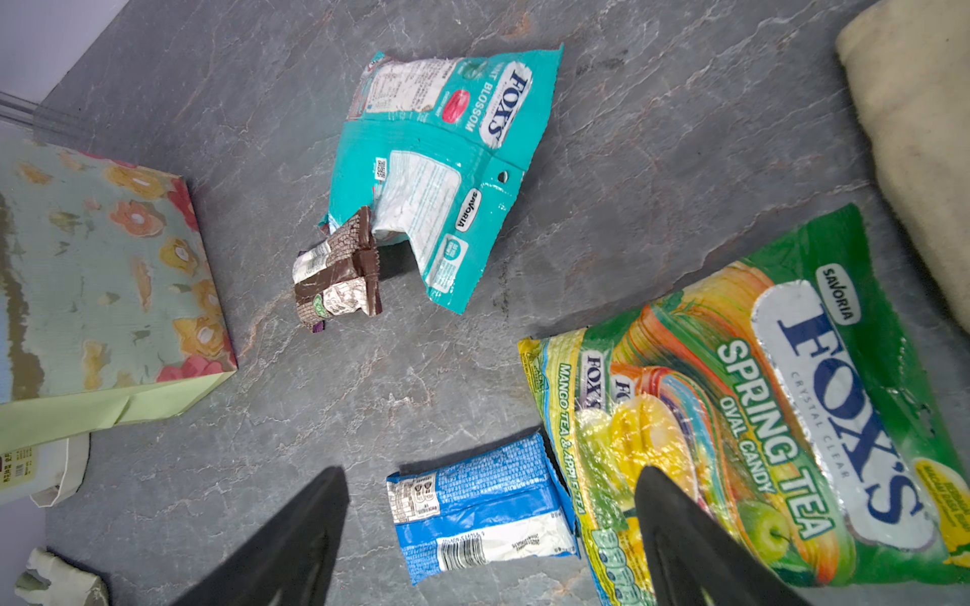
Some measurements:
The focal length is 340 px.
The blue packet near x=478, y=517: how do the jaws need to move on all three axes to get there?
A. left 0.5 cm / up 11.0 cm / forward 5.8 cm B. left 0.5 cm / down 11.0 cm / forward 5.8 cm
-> B. left 0.5 cm / down 11.0 cm / forward 5.8 cm
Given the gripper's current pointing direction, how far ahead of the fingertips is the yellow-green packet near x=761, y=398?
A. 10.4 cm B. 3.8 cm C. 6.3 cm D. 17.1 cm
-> B. 3.8 cm
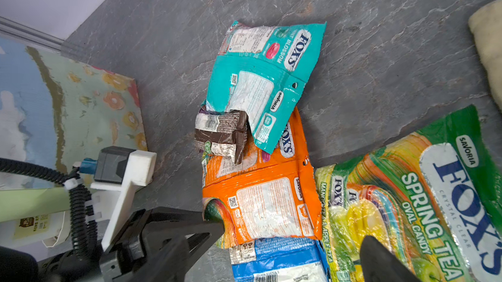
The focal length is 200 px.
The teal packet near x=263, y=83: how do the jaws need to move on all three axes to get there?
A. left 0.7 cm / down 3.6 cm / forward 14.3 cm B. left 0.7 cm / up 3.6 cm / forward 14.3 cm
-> B. left 0.7 cm / up 3.6 cm / forward 14.3 cm
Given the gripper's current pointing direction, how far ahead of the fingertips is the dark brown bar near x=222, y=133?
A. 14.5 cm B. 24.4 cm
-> A. 14.5 cm
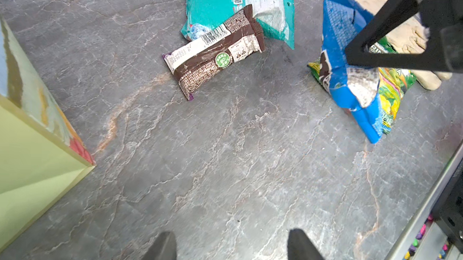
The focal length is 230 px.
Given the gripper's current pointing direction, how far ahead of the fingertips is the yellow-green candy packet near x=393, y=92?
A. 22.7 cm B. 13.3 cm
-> A. 22.7 cm
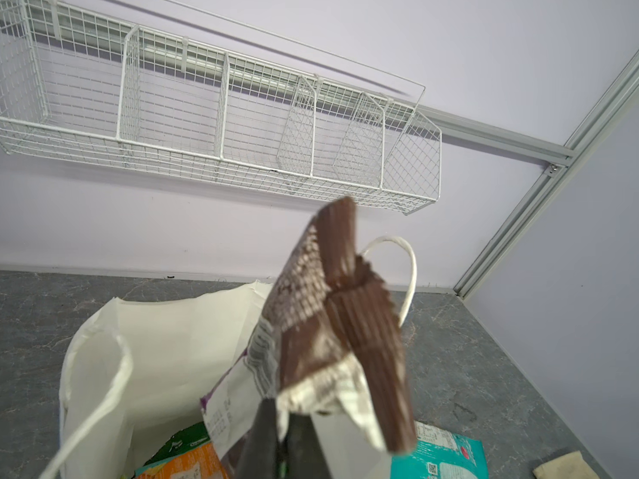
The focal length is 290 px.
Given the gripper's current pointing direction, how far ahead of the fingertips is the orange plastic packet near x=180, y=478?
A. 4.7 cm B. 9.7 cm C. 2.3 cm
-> B. 9.7 cm
